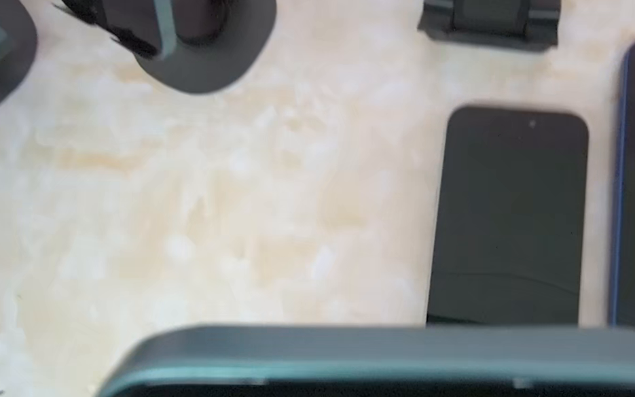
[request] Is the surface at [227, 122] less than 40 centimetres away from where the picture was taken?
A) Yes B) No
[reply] A
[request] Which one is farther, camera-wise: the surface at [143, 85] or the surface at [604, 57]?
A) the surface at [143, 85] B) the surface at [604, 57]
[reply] A
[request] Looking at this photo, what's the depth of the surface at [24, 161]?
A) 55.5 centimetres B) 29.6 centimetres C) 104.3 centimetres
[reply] B
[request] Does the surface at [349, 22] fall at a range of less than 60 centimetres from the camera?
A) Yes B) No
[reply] A
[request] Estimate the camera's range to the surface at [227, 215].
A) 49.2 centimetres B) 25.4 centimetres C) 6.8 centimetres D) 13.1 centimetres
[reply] B
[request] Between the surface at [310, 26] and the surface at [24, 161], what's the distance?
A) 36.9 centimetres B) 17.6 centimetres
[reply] B
